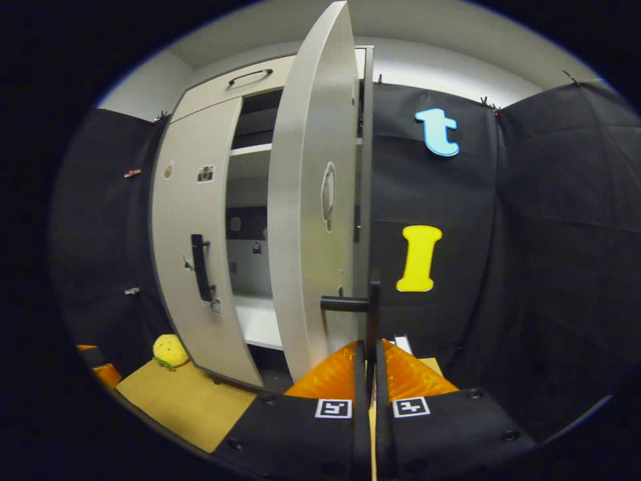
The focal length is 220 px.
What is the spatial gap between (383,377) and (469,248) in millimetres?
823

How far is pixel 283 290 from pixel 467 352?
42.05 inches

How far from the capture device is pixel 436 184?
65.9 cm

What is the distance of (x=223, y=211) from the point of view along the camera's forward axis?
0.402 meters

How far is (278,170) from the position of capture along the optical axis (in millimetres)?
102

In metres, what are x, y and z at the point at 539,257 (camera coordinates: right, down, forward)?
(0.810, 0.069, 0.482)

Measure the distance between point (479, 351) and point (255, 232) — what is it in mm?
1127

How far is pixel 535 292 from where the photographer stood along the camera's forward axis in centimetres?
48.2

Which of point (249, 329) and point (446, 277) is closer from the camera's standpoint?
point (249, 329)

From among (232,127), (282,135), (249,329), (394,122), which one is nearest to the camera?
(282,135)

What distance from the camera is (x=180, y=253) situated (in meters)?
0.390

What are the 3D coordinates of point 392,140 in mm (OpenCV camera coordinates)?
(234, -400, 640)

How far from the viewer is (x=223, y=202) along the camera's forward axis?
39.9cm

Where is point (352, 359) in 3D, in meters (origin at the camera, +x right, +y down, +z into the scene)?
(0.015, 0.078, 0.105)

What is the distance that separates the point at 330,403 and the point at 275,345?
1.381ft

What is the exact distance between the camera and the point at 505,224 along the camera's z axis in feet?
2.104

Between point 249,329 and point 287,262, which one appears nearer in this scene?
point 287,262

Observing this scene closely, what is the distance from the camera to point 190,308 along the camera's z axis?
40.9 cm

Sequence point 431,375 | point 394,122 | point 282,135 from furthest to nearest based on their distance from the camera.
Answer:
point 394,122
point 282,135
point 431,375

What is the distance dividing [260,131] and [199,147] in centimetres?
37.3

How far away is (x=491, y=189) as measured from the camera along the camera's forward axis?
660 mm

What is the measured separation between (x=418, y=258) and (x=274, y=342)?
1.826 ft
